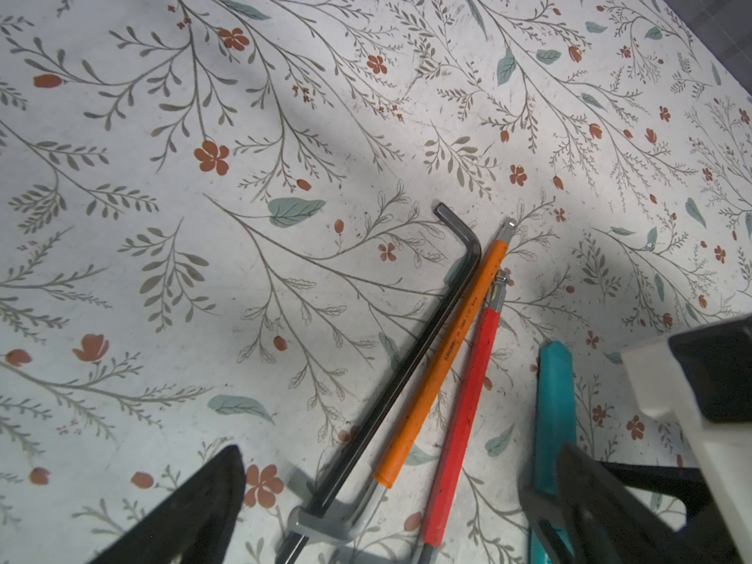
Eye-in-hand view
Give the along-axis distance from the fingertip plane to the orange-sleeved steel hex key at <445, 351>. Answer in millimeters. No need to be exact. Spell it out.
Ninety-one millimetres
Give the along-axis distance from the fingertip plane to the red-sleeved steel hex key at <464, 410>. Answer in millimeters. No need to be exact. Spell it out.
Seventy-five millimetres
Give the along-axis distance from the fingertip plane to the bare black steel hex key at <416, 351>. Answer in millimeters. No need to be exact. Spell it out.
Eighty-nine millimetres
